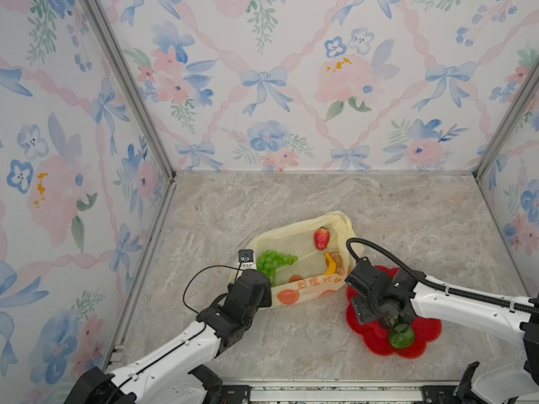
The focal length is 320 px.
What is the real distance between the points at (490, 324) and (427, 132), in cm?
79.4
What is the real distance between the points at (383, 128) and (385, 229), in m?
0.35
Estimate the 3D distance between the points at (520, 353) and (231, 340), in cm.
50.2
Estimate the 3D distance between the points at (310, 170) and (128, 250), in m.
0.68
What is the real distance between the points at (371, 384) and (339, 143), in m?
0.76
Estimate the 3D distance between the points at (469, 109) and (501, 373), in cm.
79.9
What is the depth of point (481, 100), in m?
1.03
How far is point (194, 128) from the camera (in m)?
1.12
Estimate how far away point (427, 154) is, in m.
1.21
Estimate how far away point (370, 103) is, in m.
1.05
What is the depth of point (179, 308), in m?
0.90
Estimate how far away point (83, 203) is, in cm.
78.2
